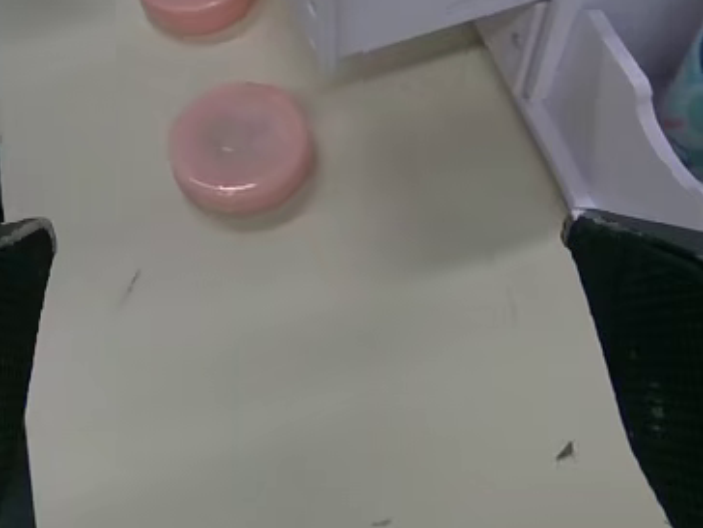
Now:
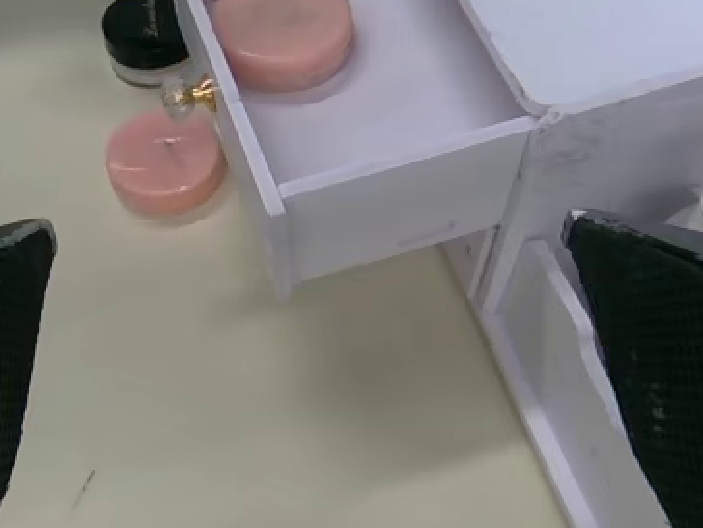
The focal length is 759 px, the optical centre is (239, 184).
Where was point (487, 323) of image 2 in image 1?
[535, 117]
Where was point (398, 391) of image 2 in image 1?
[444, 188]
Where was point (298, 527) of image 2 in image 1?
[346, 314]
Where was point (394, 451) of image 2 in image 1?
[441, 243]
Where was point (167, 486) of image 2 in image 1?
[212, 281]
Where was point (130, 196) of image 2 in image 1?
[161, 14]
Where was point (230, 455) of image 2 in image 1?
[275, 251]
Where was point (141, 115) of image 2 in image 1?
out of view
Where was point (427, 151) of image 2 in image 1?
out of view
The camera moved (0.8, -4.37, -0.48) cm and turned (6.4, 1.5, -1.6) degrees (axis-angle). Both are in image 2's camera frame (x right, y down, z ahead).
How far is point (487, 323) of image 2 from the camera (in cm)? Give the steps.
In image 1: (535, 117)
Lens distortion: small
Corrected for the turn = (535, 117) rotated by (-6.4, -1.5, 1.6) degrees = (512, 210)
Shift in y = 210 - 323 = -113 px
Pixels from centre = 210 - 184 = 26 px
Depth = (focal length · move down - pixels from centre · move ahead) / shift = (759 · (-4.37) - 26 · (-0.48)) / (-113) = (-3316.83 - (-12.48)) / (-113) = -3304.35 / (-113) = 29.2 cm
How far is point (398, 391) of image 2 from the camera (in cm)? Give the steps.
In image 1: (444, 188)
Lens distortion: small
Corrected for the turn = (444, 188) rotated by (-6.4, -1.5, 1.6) degrees = (423, 278)
Shift in y = 278 - 391 = -113 px
Pixels from centre = 278 - 184 = 94 px
Depth = (focal length · move down - pixels from centre · move ahead) / shift = (759 · (-4.37) - 94 · (-0.48)) / (-113) = (-3316.83 - (-45.12)) / (-113) = -3271.71 / (-113) = 29.0 cm
